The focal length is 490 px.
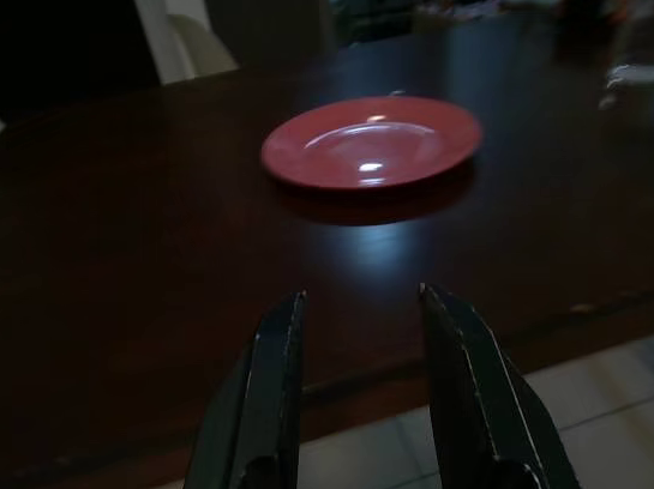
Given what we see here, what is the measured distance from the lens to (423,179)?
1.240 ft

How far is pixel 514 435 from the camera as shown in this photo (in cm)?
6.9

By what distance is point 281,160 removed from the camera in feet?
1.46

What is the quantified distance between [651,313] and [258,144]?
0.37 meters

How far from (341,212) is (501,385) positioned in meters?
0.30

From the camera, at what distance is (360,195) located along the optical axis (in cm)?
39.1

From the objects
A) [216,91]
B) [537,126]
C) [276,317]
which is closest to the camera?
[276,317]

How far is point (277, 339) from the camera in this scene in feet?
0.28

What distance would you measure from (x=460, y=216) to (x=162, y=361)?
8.63 inches

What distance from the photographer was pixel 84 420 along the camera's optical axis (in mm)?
243

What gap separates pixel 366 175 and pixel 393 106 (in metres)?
0.15

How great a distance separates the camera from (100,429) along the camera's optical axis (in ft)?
0.78

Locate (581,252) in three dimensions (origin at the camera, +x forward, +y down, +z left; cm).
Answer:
(30.0, 0.5, -15.6)

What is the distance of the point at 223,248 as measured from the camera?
1.165 ft

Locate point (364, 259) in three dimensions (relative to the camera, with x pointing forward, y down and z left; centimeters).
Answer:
(32.3, 1.0, -2.4)

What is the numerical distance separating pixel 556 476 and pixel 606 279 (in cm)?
24.6

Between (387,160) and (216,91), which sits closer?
(387,160)

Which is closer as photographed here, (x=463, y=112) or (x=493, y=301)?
(x=493, y=301)

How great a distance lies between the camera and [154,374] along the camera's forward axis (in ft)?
0.86

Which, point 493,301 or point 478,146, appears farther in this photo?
point 478,146

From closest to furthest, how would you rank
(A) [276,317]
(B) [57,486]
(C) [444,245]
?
(A) [276,317]
(B) [57,486]
(C) [444,245]

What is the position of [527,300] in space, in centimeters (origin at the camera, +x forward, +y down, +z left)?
(27.0, 3.1, -11.0)

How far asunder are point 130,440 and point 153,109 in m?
0.66
